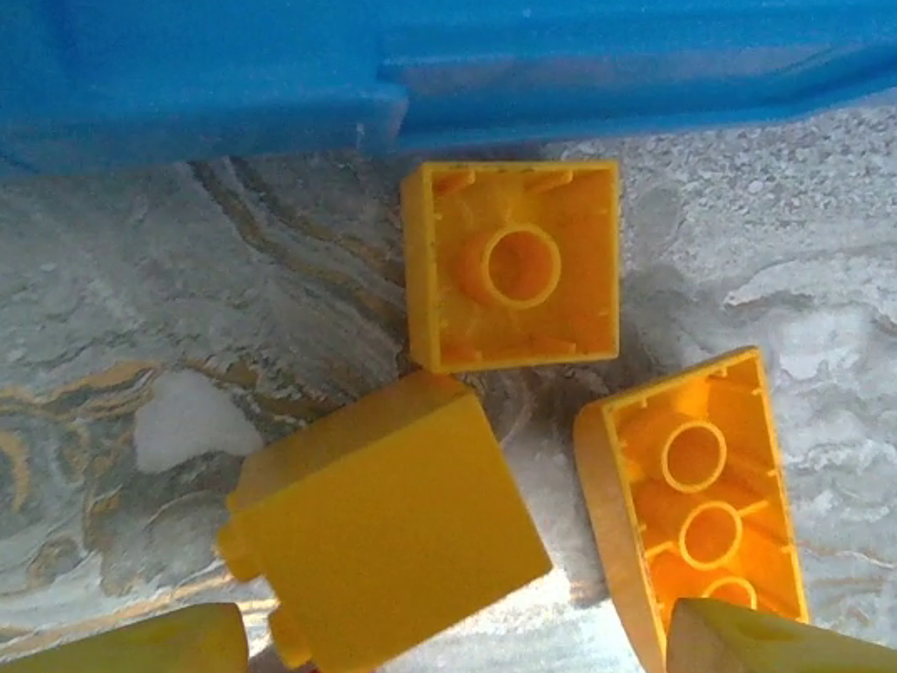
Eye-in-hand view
Is the long orange brick @ (x=702, y=508) over to the right of my hand? Yes
In this photo, with respect to the long orange brick @ (x=702, y=508), does the blue bin @ (x=405, y=64) appear left or right? Left
to bring the blue bin @ (x=405, y=64) to the long orange brick @ (x=702, y=508), closer to camera or farther from camera? Farther
In the image, should the long orange brick @ (x=702, y=508) move up or down to reach the blue bin @ (x=405, y=64)? Up
